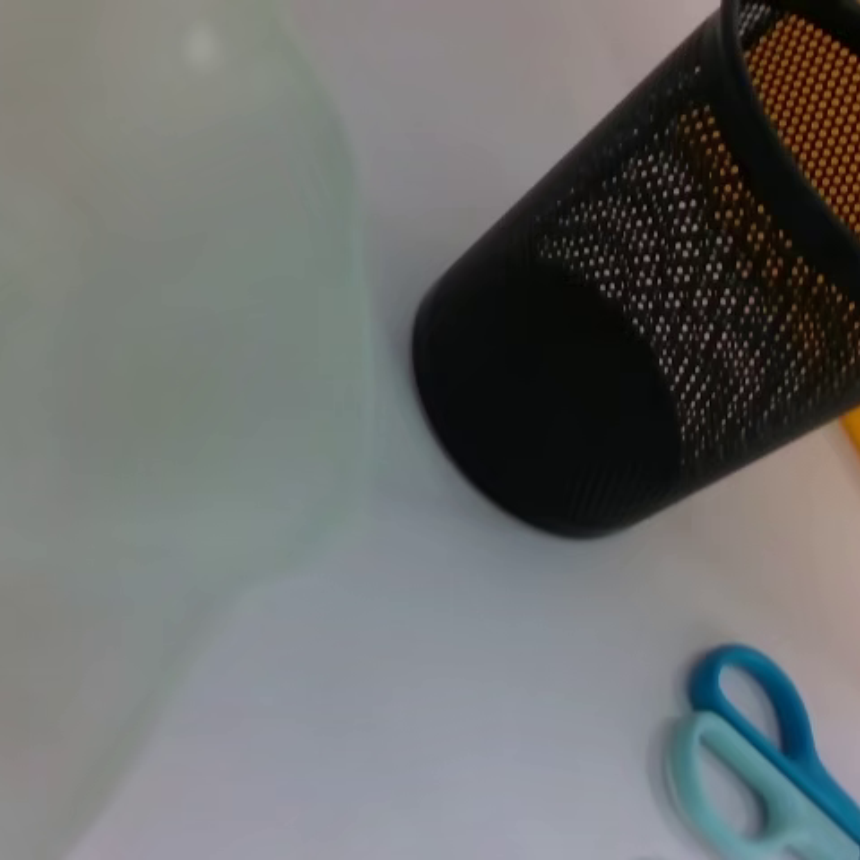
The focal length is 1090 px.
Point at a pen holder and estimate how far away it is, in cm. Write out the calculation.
Location: (678, 323)
Opposite edges: (576, 147), (839, 416)
Size in pixels = √((839 - 576)² + (416 - 147)²) = 376 px
Actual size ≈ 7.5 cm
Depth = focal length · actual size / size in pixels = 1090 · 7.5 / 376 = 21.7 cm
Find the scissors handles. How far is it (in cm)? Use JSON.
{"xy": [749, 755], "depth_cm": 24.9}
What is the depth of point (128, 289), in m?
0.22
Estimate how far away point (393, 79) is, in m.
0.30
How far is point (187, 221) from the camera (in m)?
0.23
